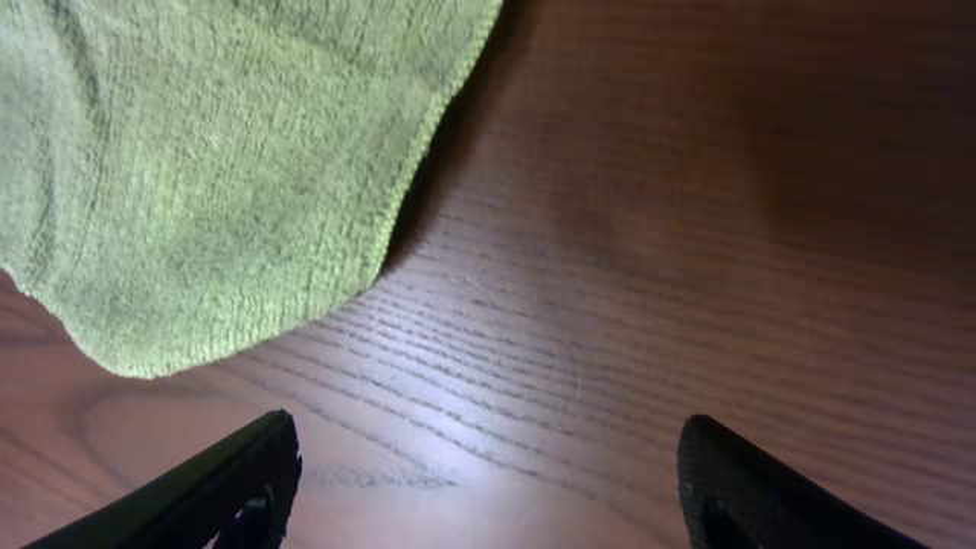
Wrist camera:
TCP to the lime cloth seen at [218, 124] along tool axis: 4.4 in
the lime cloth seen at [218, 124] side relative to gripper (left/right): left
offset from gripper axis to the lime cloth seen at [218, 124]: left 3.8 in / up 1.8 in
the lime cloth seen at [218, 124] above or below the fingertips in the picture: above
